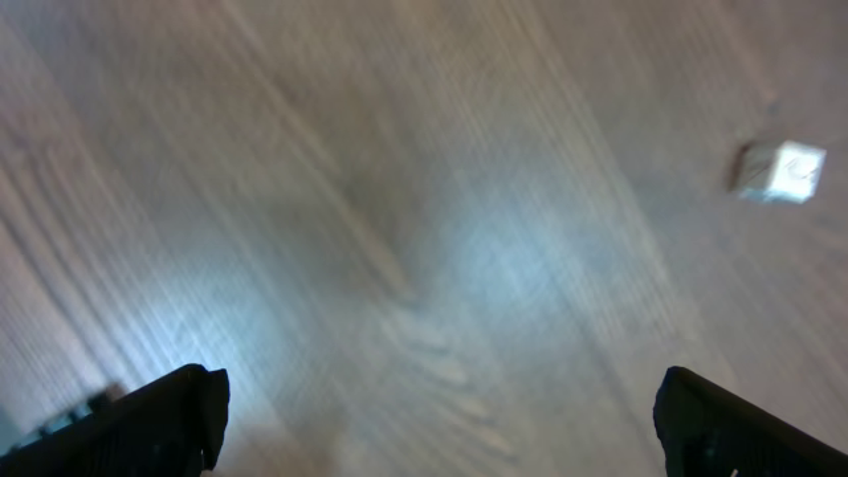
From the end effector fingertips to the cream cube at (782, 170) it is 296 mm.
